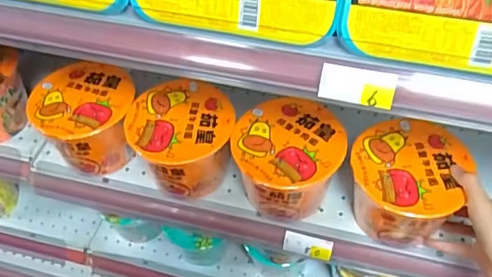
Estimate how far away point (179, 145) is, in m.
0.60
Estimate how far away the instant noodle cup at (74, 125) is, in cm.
67.5
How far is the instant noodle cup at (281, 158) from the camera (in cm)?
62.3
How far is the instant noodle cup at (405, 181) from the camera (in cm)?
59.4
